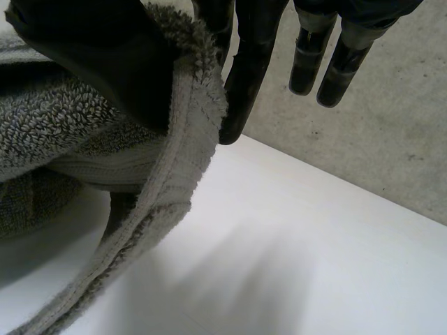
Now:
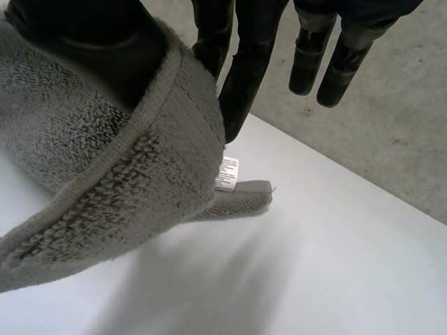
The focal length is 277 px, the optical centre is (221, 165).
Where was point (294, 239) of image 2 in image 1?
[327, 275]
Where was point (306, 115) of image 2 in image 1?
[315, 138]
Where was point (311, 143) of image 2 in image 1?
[323, 166]
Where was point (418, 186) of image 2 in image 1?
[441, 201]
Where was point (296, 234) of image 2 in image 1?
[328, 270]
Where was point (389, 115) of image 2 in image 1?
[400, 131]
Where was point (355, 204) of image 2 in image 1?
[381, 227]
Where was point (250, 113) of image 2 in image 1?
[257, 141]
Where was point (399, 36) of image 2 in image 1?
[400, 54]
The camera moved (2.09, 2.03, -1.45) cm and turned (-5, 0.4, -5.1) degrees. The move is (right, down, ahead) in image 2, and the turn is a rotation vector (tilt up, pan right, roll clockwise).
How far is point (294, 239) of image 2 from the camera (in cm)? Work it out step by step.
Same point in image 1: (327, 275)
Lens distortion: small
Without the rotation = (327, 275) rotated by (5, -0.4, 5.1) degrees = (313, 256)
Shift in x = 313 − 294 = 19 px
Pixels from centre = 313 − 221 = 92 px
Depth = (focal length × move right − pixels from centre × move ahead) ÷ shift = (277 × 2.09 − 92 × (-1.45)) ÷ 19 = (578.93 − (-133.4)) ÷ 19 = 712.33 ÷ 19 = 37.5 cm
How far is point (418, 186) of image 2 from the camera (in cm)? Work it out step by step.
Same point in image 1: (441, 201)
Lens distortion: small
Without the rotation = (441, 201) rotated by (5, -0.4, 5.1) degrees = (433, 195)
Shift in x = 433 − 418 = 15 px
Pixels from centre = 433 − 221 = 212 px
Depth = (focal length × move right − pixels from centre × move ahead) ÷ shift = (277 × 2.09 − 212 × (-1.45)) ÷ 15 = (578.93 − (-307.4)) ÷ 15 = 886.33 ÷ 15 = 59.1 cm
